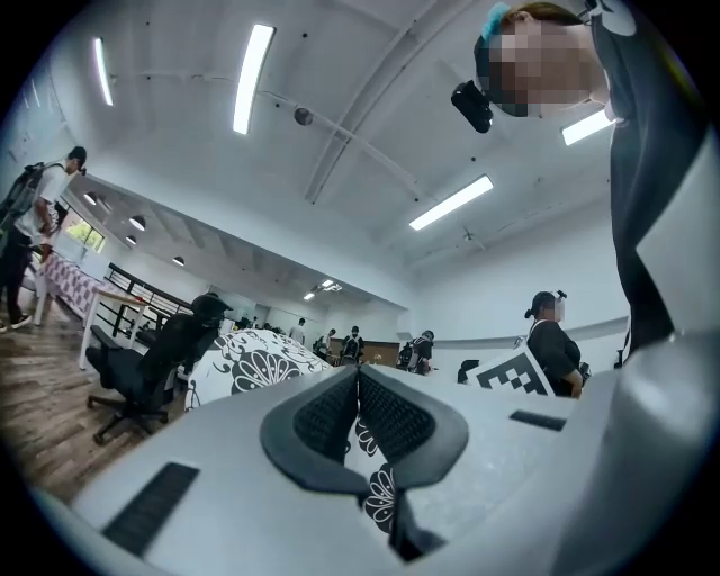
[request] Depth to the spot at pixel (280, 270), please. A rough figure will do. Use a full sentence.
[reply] The distance between the lens and the spot at pixel (280, 270) is 5.0 metres.
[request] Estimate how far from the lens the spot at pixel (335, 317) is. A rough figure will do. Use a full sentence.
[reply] Along the camera's viewing axis, the spot at pixel (335, 317) is 6.0 metres out.
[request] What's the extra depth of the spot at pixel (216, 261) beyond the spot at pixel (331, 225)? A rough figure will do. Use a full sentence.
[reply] The extra depth of the spot at pixel (216, 261) over the spot at pixel (331, 225) is 1.4 metres.
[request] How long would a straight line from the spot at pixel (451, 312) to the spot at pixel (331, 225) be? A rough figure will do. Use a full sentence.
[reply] The spot at pixel (451, 312) and the spot at pixel (331, 225) are 2.8 metres apart.
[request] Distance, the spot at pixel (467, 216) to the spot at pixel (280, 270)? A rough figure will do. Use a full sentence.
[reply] The spot at pixel (280, 270) lies at a distance from the spot at pixel (467, 216) of about 5.0 metres.
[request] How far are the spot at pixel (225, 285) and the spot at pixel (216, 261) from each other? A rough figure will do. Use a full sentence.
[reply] Between the spot at pixel (225, 285) and the spot at pixel (216, 261), the distance is 0.9 metres.
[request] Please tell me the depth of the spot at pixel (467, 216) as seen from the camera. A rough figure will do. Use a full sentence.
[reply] The spot at pixel (467, 216) is at a depth of 2.4 metres.
